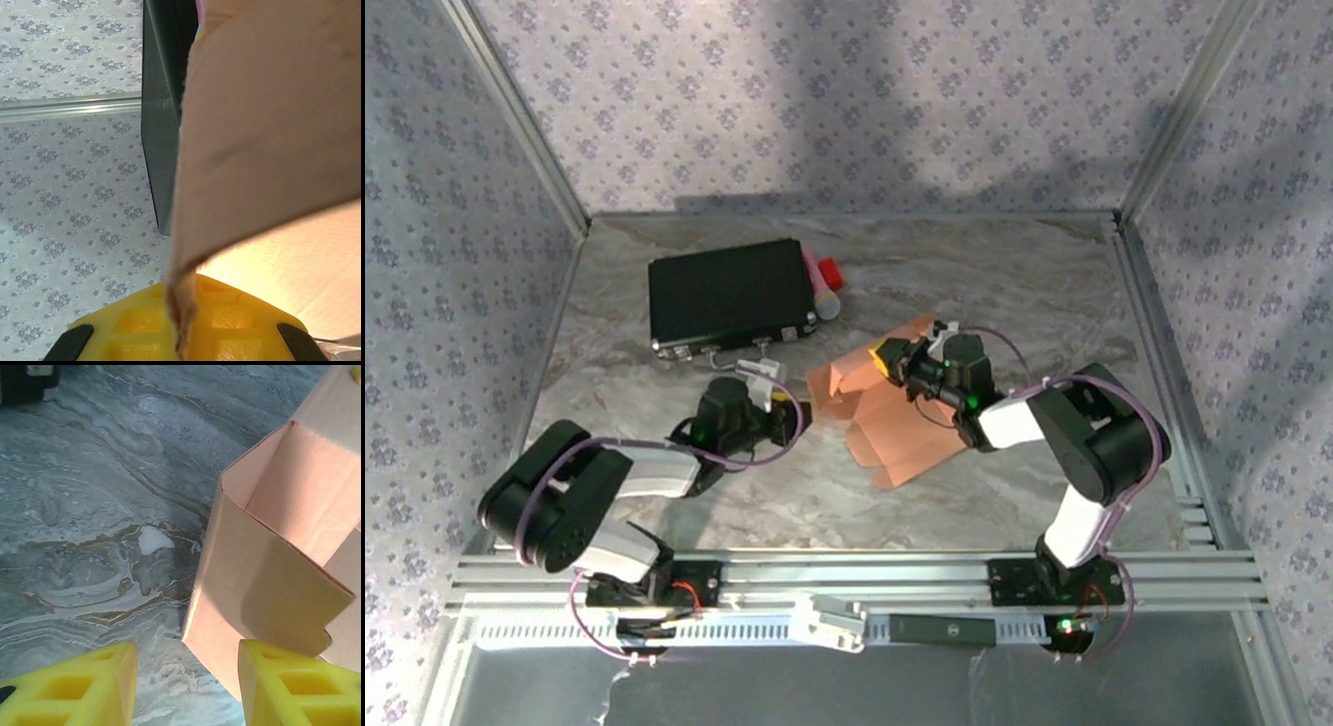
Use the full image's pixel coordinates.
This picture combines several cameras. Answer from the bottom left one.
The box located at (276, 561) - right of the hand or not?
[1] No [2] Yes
2
